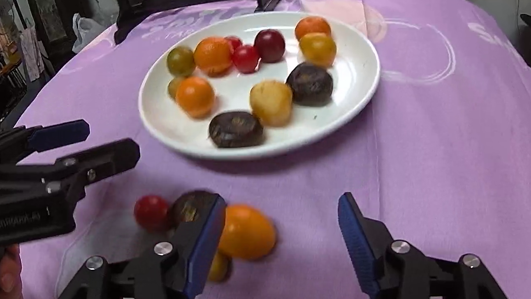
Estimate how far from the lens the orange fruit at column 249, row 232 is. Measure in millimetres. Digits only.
140

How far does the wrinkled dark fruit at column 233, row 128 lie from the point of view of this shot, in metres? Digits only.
0.191

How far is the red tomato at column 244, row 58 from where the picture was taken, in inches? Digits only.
10.5

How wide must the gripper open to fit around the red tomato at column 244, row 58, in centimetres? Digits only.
2.9

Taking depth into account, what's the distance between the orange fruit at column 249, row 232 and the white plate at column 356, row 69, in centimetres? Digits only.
19.9

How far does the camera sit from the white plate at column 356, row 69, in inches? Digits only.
10.1

